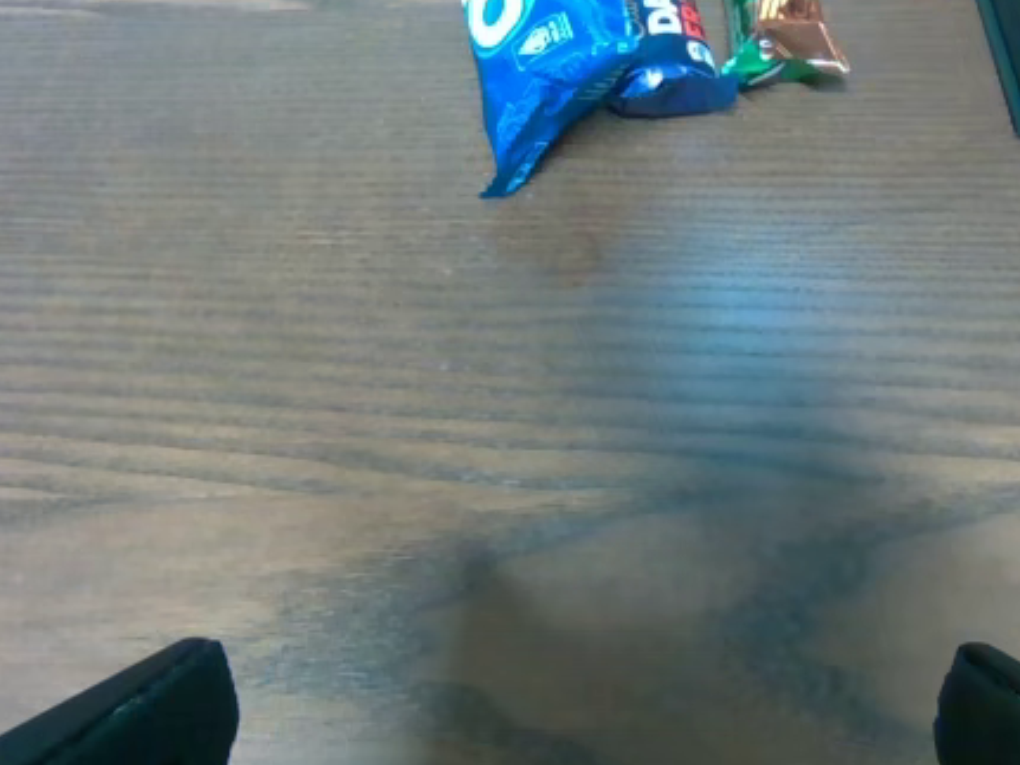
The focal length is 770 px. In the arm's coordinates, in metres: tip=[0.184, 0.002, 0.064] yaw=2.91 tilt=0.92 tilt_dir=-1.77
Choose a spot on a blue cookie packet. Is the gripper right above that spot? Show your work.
Blue cookie packet: at (554, 34)
Going straight down, the gripper lands at: (585, 729)
Error right in the picture ≈ -0.008 m
Error up in the picture ≈ 0.161 m
Picture right, in the arm's axes = (cos(yaw), sin(yaw)) = (cos(2.91), sin(2.91)) = (-0.973, 0.230)
Picture up, in the arm's axes = (-sin(yaw), cos(yaw)) = (-0.230, -0.973)
Move = error right · picture right + error up · picture up = -0.008 · (-0.973, 0.230) + 0.161 · (-0.230, -0.973) = (-0.029, -0.158) m
Target = tip + move = (0.184, 0.002) + (-0.029, -0.158) = (0.155, -0.156) m
Length of the move = √((-0.029)² + (-0.158)²) = 0.161 m
Lined up (within 0.02 m)? 0.161 ≥ 0.02, so no
